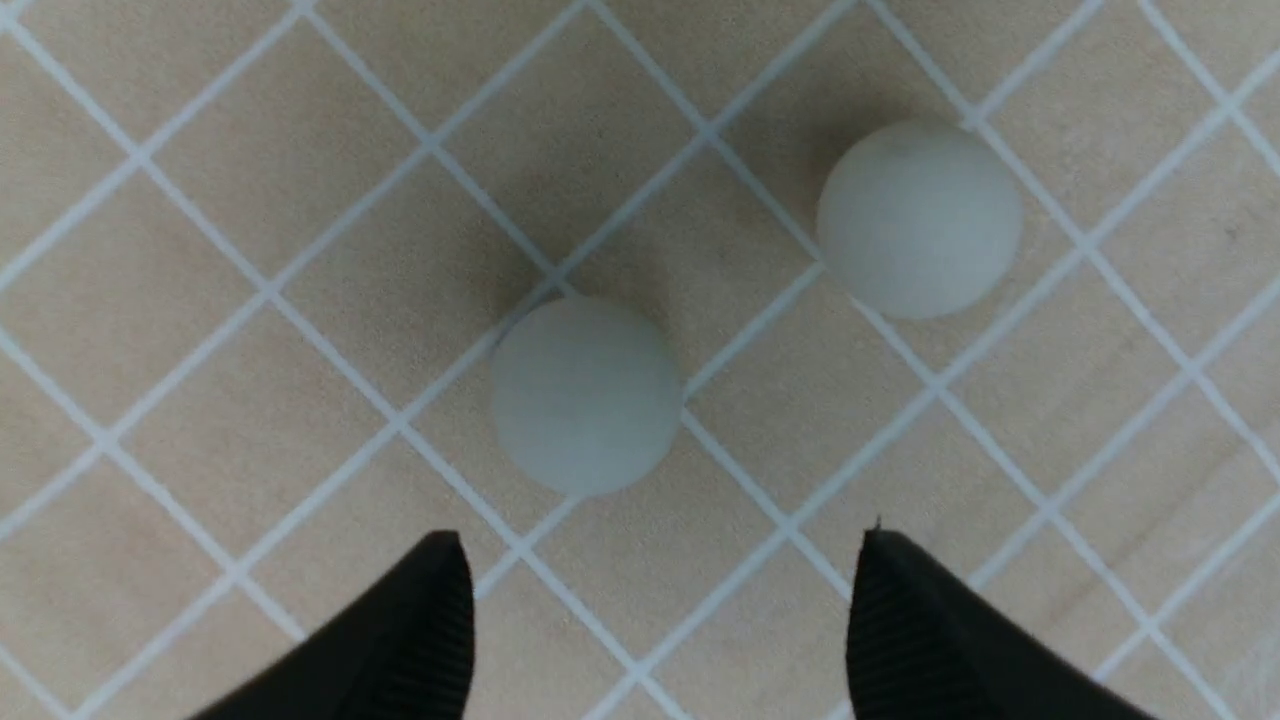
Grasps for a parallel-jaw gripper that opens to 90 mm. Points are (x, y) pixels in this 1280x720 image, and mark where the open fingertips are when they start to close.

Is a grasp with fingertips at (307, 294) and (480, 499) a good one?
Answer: No

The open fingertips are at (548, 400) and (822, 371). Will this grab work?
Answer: No

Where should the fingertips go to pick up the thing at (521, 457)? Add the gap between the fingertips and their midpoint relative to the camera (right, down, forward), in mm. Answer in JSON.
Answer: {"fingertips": [[445, 419], [720, 362]], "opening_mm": 60, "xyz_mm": [-13, 4, 192]}

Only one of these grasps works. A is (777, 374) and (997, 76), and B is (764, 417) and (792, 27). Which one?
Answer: A

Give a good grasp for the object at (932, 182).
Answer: [[843, 92], [933, 364]]

